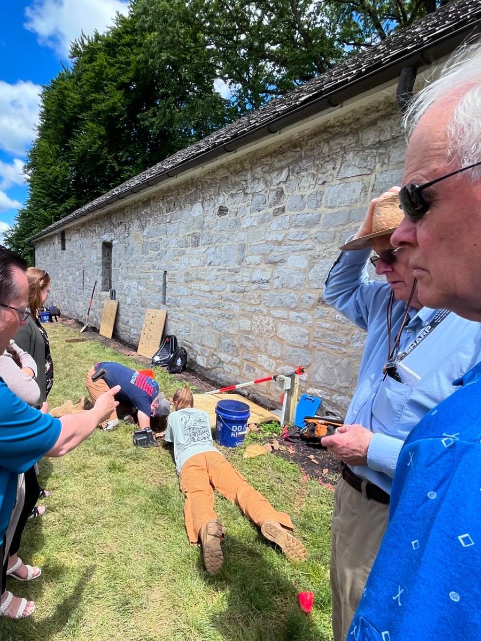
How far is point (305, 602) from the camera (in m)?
2.160
